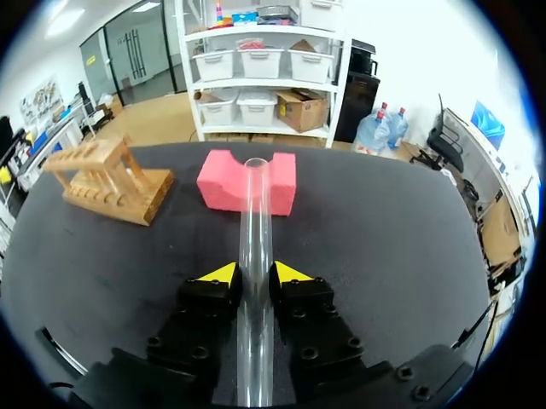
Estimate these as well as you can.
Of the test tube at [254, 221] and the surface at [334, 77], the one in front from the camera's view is the test tube at [254, 221].
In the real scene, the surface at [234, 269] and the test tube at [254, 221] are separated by 36 mm, point to point.
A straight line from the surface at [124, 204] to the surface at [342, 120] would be 1648 mm long.
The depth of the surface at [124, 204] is 155 mm.
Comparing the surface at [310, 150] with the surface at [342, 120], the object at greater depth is the surface at [342, 120].
